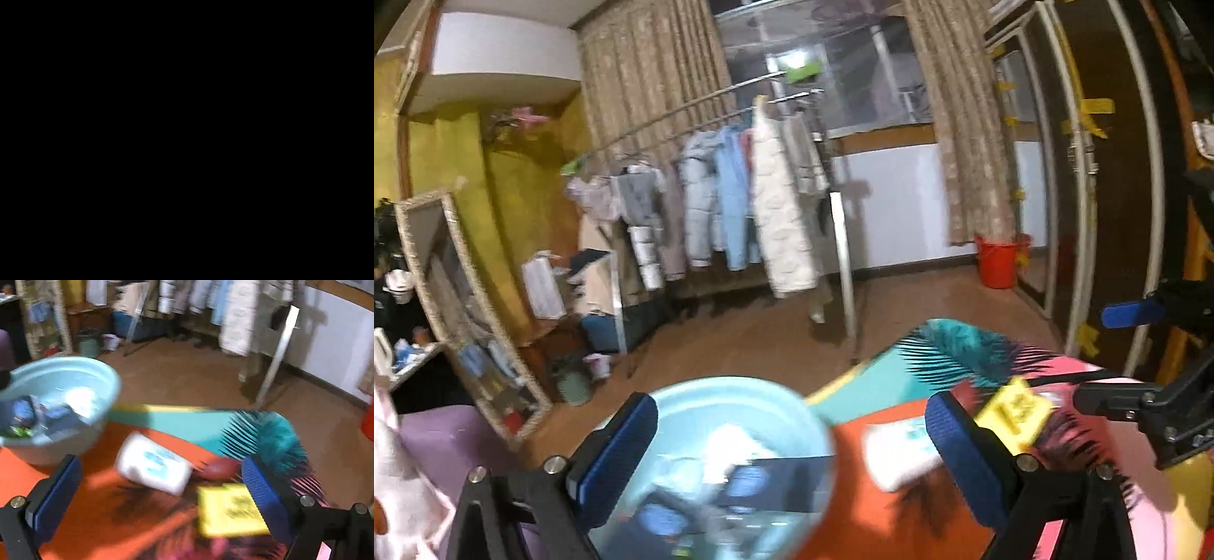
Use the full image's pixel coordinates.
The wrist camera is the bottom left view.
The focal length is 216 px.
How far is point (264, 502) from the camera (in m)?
0.079
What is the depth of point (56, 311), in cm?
181.6
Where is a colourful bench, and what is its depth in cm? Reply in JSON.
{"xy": [111, 531], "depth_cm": 23.3}
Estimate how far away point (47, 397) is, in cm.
44.3
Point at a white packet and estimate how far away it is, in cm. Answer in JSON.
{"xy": [153, 464], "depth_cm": 26.9}
